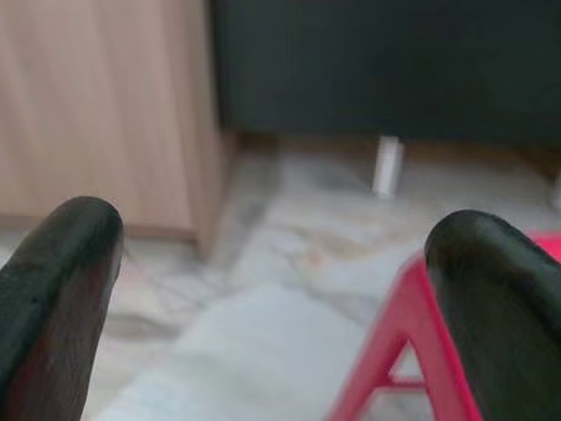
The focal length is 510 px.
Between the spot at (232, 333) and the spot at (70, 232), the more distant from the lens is the spot at (232, 333).
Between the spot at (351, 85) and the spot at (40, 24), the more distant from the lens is the spot at (351, 85).
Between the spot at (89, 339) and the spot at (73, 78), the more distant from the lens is the spot at (73, 78).
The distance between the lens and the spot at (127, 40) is 744 millimetres.
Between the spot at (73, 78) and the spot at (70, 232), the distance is 803 millimetres.
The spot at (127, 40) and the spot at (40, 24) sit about 137 millimetres from each other.
